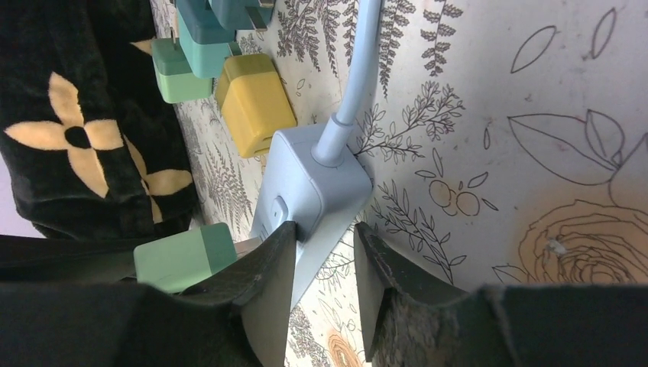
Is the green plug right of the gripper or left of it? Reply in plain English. Pretty sure it's left.
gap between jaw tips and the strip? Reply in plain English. Looks like 1.2 in.
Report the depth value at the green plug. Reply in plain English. It's 6.2 in away.
